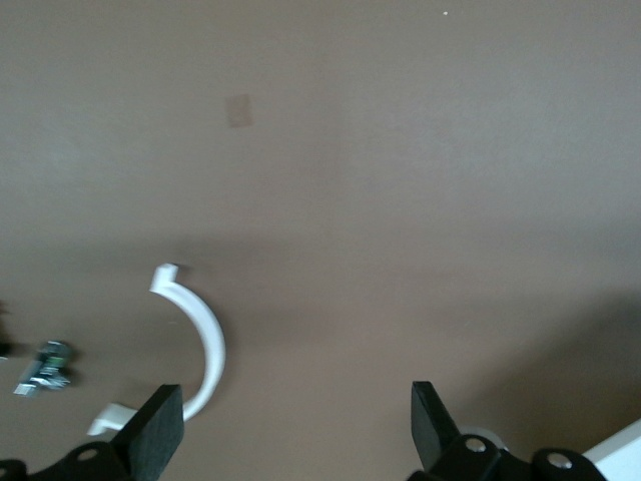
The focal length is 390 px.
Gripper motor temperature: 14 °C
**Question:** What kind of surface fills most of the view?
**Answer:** A plain, smooth beige-grey surface

**Question:** Find the distance between pixel (595, 394) and the curved white strip at pixel (214, 345). Round it. Tell me briefly.
**Answer:** I get 41 cm.

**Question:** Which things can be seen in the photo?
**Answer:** A white curved piece, a small dark shiny object, black gripper fingers, and a white edge in the corner

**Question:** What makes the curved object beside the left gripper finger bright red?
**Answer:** It isn't red; the curved object is white.

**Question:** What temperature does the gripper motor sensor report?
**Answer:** The gripper motor sensor reports 14 °C.

